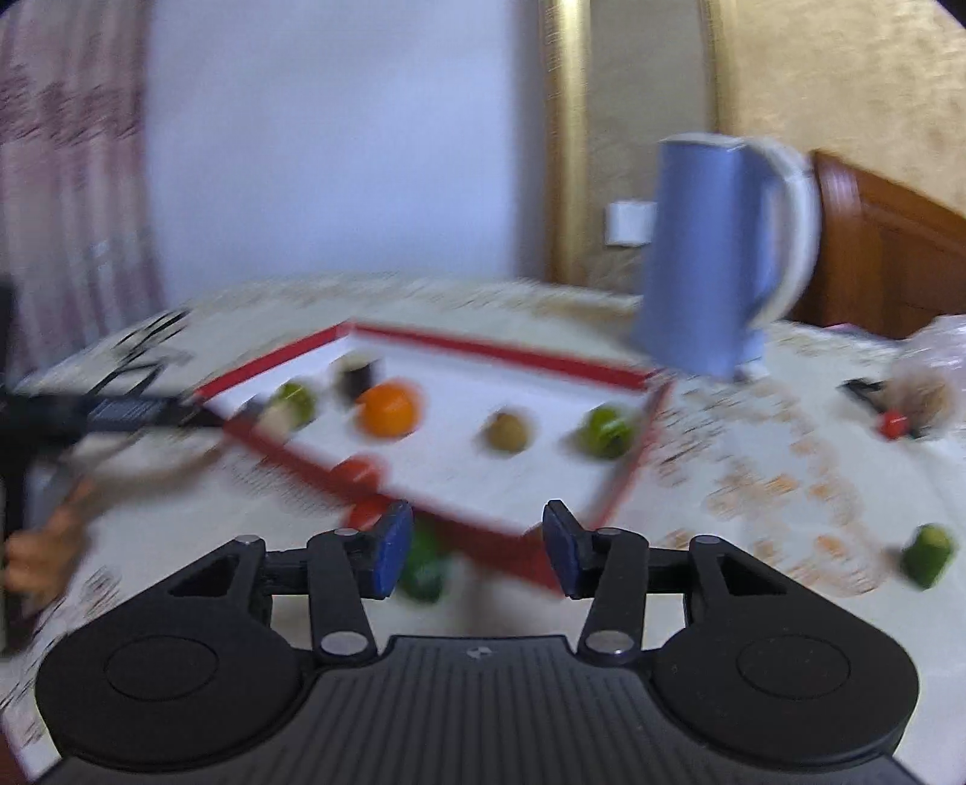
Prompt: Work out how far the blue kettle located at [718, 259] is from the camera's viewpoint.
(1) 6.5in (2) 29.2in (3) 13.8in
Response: (3) 13.8in

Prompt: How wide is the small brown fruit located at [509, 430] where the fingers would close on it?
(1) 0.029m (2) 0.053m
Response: (1) 0.029m

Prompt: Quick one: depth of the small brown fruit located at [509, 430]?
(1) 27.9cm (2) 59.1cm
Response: (1) 27.9cm

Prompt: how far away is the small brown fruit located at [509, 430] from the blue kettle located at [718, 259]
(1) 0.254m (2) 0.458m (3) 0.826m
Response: (1) 0.254m

